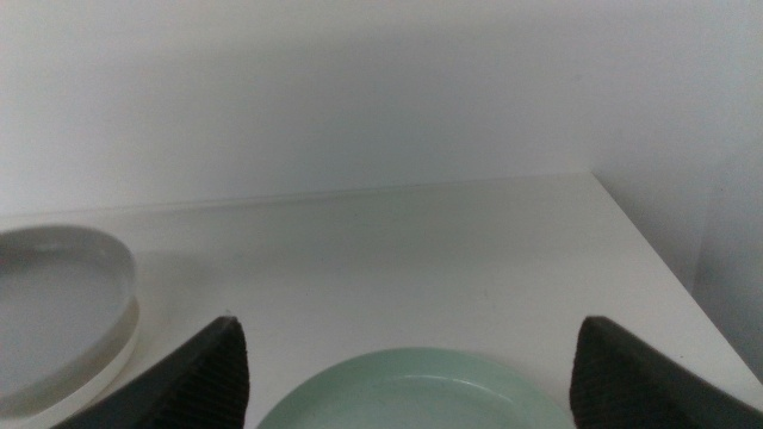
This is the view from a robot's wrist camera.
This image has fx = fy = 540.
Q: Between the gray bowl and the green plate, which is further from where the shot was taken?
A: the gray bowl
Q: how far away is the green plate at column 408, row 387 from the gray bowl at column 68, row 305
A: 32.0 centimeters
